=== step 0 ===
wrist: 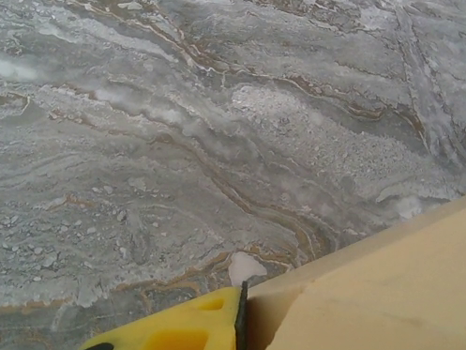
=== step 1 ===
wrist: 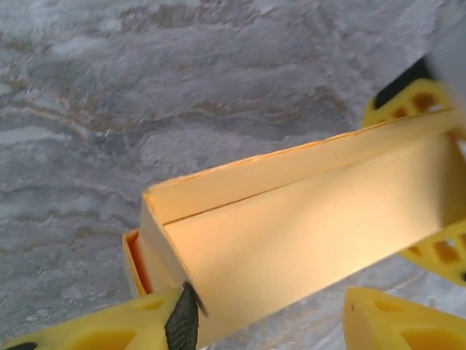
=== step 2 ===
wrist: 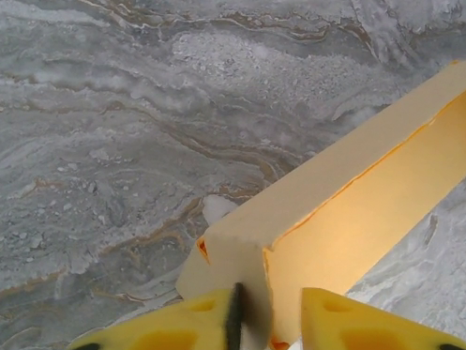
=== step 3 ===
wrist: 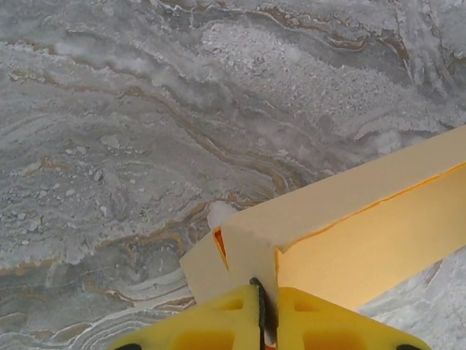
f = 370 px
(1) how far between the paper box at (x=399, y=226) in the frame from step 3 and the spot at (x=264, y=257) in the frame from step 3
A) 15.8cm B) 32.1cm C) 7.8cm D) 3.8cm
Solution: C
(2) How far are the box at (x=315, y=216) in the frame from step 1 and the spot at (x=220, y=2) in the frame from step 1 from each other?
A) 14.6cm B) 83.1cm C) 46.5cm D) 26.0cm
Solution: D
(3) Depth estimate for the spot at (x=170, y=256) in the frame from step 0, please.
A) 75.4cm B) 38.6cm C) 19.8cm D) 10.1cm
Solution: C
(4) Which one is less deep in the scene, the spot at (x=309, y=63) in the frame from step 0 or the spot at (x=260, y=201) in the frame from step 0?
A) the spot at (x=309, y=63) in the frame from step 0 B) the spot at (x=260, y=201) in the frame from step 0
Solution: B
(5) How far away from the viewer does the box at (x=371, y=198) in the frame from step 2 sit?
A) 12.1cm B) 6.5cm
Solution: A
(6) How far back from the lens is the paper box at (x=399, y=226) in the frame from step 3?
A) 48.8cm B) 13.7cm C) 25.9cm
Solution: B
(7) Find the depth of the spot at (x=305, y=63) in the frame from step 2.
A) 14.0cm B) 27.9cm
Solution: B
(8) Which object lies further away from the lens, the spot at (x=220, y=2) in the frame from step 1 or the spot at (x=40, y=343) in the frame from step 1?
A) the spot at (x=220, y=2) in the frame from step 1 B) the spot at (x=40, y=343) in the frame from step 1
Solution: A
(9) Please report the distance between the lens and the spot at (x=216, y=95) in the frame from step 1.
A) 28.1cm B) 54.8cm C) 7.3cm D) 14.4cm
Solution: A
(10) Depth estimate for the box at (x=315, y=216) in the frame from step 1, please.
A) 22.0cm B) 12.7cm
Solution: B
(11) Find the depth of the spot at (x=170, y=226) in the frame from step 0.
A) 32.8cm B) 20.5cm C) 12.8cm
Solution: B
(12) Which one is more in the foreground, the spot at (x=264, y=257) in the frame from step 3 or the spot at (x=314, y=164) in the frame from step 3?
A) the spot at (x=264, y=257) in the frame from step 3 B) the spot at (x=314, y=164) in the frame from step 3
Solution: A
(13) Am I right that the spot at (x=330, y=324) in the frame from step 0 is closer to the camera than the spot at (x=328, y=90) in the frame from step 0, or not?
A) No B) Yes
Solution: B
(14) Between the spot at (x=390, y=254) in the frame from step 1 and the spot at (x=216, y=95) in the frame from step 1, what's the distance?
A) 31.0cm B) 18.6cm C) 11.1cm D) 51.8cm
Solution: B
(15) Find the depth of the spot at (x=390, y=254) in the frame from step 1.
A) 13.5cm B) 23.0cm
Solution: A
